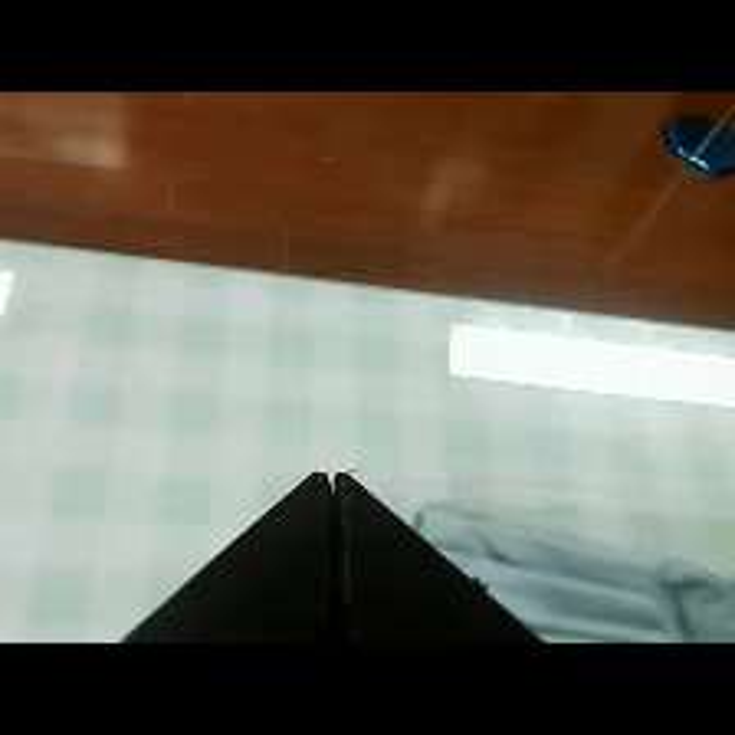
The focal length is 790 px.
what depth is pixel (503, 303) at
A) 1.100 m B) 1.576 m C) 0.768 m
C)
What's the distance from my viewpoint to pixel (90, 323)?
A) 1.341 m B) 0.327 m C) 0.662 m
C)
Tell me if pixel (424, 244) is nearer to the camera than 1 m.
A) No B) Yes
B)
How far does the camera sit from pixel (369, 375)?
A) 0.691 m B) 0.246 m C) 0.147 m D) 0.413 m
A)
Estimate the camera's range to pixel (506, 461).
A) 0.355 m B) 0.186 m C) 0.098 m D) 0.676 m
D)
